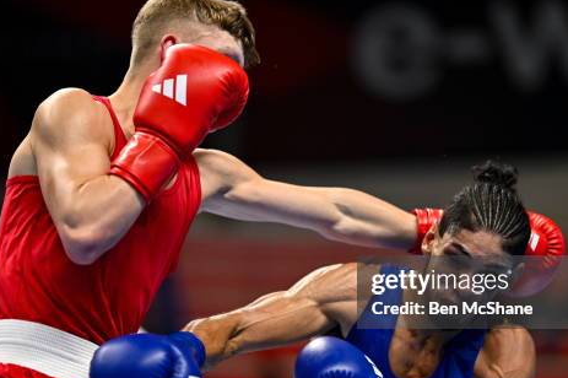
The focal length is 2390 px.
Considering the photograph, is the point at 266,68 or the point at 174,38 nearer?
the point at 174,38

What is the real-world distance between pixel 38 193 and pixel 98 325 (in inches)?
12.5

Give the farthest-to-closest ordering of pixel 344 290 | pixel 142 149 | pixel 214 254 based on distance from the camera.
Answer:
pixel 214 254
pixel 344 290
pixel 142 149

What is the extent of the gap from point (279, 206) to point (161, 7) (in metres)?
0.77

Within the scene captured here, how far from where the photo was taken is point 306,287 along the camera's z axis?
5.92 meters

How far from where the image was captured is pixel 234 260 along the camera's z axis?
1698 centimetres

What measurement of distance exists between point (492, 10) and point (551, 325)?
12241 mm

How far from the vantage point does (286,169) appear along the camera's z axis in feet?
65.5

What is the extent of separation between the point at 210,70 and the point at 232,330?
76 centimetres

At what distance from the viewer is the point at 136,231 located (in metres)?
5.23

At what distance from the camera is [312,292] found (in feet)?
19.4

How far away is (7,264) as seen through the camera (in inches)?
204

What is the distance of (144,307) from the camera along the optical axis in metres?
5.44

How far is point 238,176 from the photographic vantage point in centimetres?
600

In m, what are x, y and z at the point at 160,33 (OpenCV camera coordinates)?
(-0.29, -0.36, 5.55)

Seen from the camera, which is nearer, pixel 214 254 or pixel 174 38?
pixel 174 38

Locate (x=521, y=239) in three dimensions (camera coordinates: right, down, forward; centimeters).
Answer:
(57, 12, 573)

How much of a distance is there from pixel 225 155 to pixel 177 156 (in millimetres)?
988

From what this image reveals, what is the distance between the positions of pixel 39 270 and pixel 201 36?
766 millimetres

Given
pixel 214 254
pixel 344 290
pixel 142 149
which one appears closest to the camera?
pixel 142 149

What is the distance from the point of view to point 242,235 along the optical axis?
737 inches

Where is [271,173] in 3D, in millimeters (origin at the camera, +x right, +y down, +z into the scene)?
(-101, -126, 19643)

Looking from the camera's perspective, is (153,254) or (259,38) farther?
(259,38)
